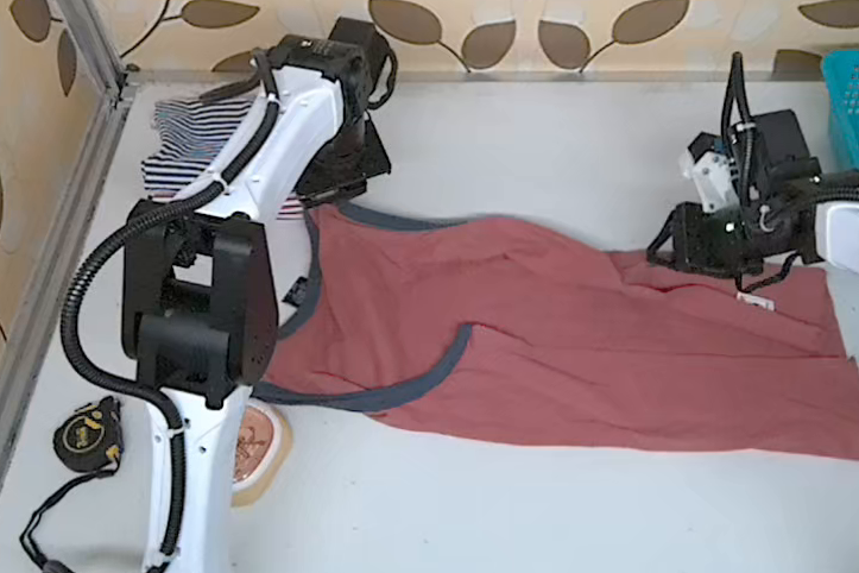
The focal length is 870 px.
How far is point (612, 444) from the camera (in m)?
0.903
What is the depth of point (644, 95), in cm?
121.2
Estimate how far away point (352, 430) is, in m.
0.915
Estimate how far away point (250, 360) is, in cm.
60.6
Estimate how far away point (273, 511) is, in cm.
88.0
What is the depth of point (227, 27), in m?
1.213
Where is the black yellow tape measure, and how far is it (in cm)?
(92, 438), 87.5 cm
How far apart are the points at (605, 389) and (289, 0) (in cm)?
64.4
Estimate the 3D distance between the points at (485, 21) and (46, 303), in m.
0.656
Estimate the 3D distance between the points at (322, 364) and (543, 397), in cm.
24.0
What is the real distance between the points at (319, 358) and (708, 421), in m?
0.418
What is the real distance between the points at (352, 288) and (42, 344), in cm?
36.3
